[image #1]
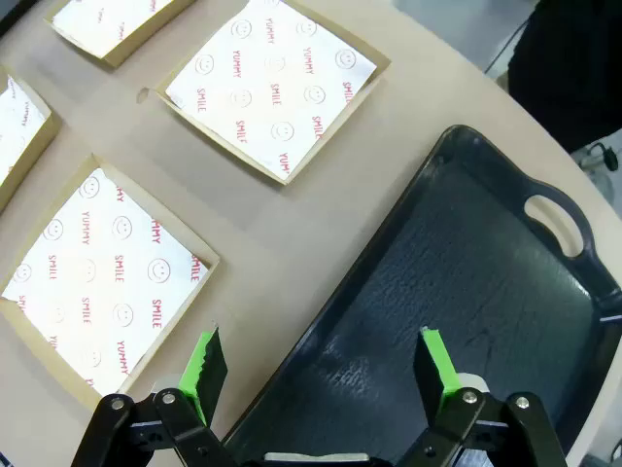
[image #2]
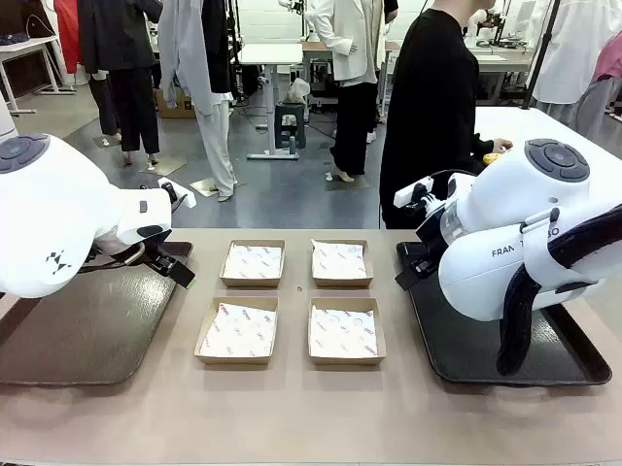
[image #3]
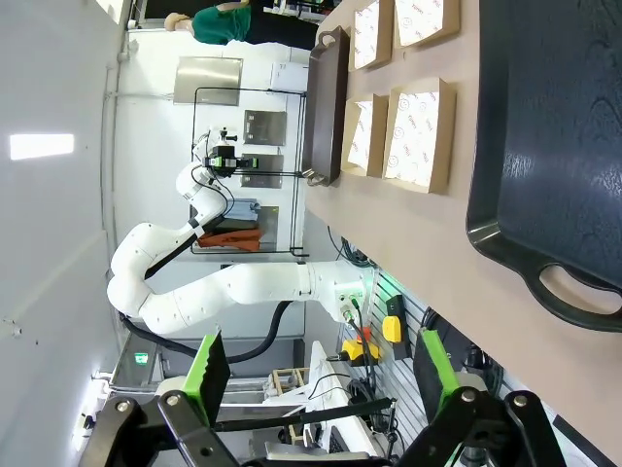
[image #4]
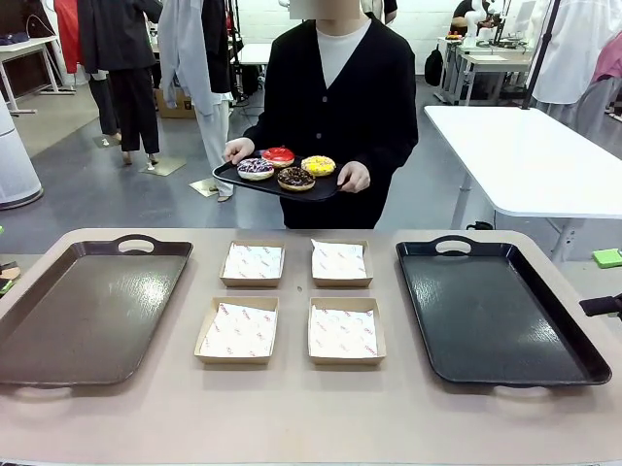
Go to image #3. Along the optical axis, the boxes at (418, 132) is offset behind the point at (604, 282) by 23 cm.
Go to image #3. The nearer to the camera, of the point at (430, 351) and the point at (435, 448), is the point at (435, 448).
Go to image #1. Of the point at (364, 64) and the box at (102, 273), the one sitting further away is the point at (364, 64).
